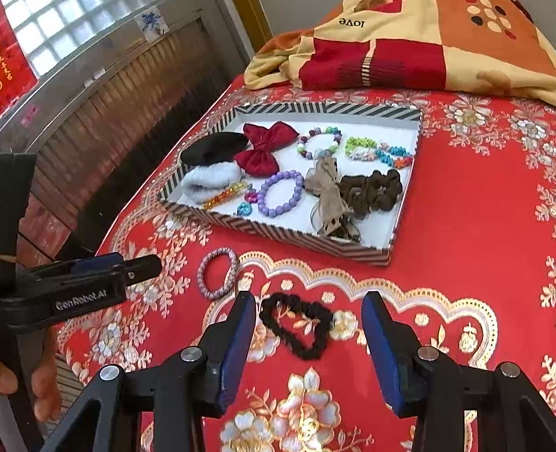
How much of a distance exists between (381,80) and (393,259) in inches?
13.18

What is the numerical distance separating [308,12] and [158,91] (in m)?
0.528

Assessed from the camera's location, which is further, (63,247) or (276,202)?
(63,247)

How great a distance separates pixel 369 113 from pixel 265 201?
197 mm

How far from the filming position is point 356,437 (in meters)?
0.176

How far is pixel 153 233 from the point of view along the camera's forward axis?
0.411 metres

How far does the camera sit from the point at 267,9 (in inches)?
29.62

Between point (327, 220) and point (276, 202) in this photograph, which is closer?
point (327, 220)

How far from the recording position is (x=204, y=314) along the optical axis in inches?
11.62

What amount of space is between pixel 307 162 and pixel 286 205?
83 millimetres

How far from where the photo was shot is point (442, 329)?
0.668 ft

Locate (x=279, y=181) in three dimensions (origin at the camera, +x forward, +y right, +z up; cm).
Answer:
(37.4, 0.2, 5.8)

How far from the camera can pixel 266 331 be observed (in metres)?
0.261

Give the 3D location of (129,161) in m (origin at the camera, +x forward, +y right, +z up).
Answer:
(0.590, -0.349, 0.147)

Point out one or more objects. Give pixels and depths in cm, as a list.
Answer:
- black scrunchie [296,323]: 25.6 cm
- striped tray [299,236]: 27.7 cm
- tablecloth [486,249]: 22.6 cm

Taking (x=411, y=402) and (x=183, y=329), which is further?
(x=183, y=329)

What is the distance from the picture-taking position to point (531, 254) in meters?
0.201

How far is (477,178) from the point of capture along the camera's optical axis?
27.7 centimetres
